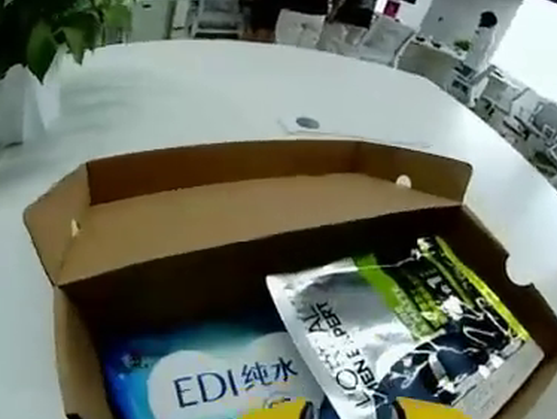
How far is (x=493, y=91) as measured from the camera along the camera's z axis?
3578mm

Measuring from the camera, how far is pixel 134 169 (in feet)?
0.887

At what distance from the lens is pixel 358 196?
0.834 feet

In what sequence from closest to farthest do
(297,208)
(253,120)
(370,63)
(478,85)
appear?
(297,208)
(253,120)
(370,63)
(478,85)

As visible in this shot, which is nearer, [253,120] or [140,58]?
[253,120]

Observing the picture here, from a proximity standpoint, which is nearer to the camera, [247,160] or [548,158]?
[247,160]

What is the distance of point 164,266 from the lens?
0.503ft

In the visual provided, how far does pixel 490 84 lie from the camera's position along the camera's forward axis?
357.2 cm

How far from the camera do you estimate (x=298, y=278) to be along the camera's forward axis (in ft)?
0.620

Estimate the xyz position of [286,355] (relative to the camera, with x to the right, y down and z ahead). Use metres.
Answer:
(0.002, 0.089, 0.179)

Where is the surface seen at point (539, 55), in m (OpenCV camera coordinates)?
(4.058, -2.916, 3.485)

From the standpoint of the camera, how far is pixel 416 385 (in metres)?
0.136

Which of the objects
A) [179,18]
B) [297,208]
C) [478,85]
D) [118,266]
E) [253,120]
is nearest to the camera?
[118,266]

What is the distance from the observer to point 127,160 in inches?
10.40

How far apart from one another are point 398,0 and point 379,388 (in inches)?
173.06

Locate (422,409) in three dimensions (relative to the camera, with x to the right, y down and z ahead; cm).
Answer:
(4.5, 6.6, 8.1)

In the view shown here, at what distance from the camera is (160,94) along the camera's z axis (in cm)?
50.7

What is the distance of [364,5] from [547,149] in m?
2.979

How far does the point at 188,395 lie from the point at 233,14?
3.152 m

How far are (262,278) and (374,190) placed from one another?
0.144 metres

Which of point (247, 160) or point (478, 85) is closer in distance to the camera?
point (247, 160)

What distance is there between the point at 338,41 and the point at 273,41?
1.911 feet

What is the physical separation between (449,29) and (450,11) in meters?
0.466
